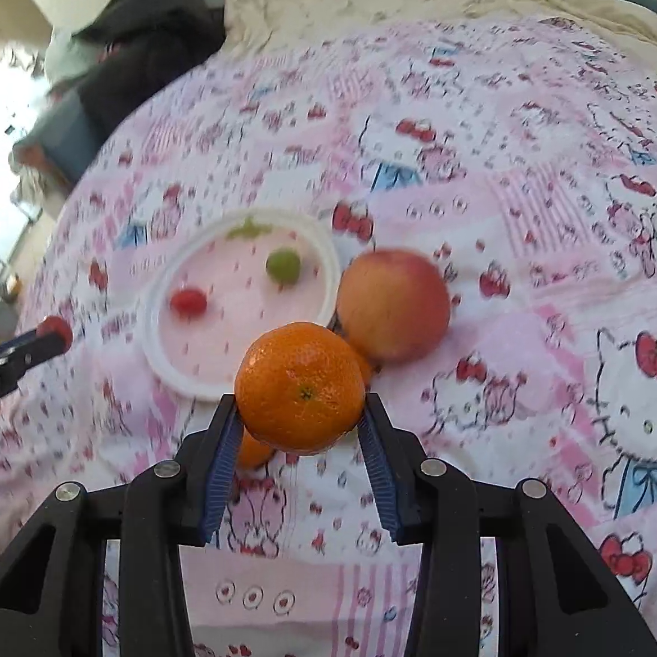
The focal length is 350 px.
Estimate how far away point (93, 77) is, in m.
0.54
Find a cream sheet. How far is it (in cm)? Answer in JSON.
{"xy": [309, 16], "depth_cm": 83.1}
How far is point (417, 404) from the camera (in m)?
0.22
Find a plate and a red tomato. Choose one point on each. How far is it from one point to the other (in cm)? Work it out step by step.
Plate: at (196, 356), depth ≈ 30.9 cm
Red tomato: at (190, 303), depth ≈ 32.3 cm
Difference in the image plane ≈ 5.1 cm
Depth difference = 32.3 − 30.9 = 1.4 cm
Distance = √(difference in the image plane² + depth difference²) = √(5.1² + 1.4²) = 5.3 cm
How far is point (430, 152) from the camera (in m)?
0.32
